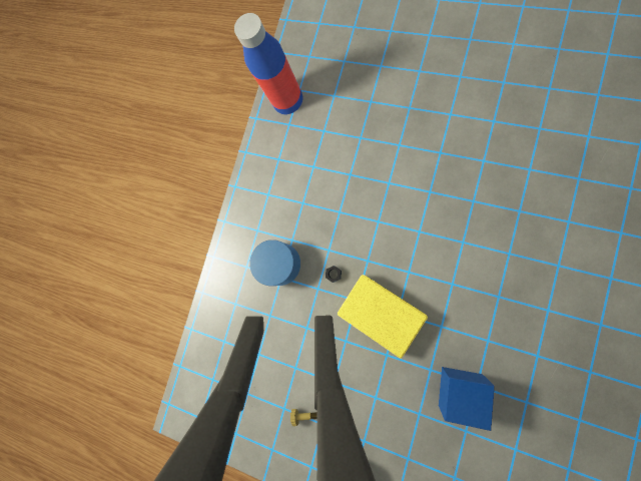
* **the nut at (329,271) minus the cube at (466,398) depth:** 3.2 inches
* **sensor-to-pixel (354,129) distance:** 17.6 inches
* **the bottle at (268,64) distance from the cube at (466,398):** 16.8 inches
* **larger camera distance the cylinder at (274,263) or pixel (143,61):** Pixel (143,61)
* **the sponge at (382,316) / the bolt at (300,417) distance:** 6.4 inches
